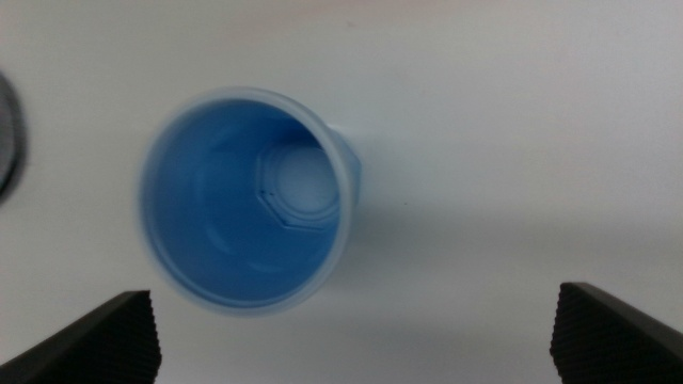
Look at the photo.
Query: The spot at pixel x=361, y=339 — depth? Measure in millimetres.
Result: It's roughly 236 mm from the lens.
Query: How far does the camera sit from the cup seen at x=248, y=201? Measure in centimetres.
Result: Estimated at 21.7 cm.
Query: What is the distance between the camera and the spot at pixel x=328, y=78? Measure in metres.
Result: Estimated at 0.225 m.
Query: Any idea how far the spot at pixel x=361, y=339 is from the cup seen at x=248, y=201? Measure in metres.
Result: ~0.088 m
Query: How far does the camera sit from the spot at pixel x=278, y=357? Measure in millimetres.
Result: 245 mm or so.
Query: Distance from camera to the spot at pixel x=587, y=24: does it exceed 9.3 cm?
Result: yep
